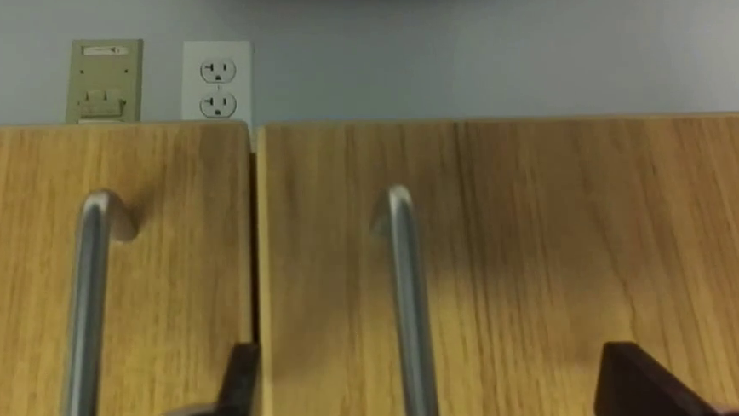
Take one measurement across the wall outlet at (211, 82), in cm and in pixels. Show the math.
Physical span: about 6.8 cm
Opposite edges: (182, 82), (251, 84)
Span in the image = sqrt((251 - 182)^2 + (84 - 82)^2) = 69 px
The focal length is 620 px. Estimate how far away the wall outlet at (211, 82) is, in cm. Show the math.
Depth = focal length * physical span / span in the image = 620 * 6.8 / 69 = 61.1 cm
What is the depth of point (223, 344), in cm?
17.4
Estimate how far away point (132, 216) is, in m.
0.184
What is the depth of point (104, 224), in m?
0.153
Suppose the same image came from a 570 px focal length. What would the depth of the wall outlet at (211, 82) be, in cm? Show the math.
Depth = focal length * physical span / span in the image = 570 * 6.8 / 69 = 56.2 cm
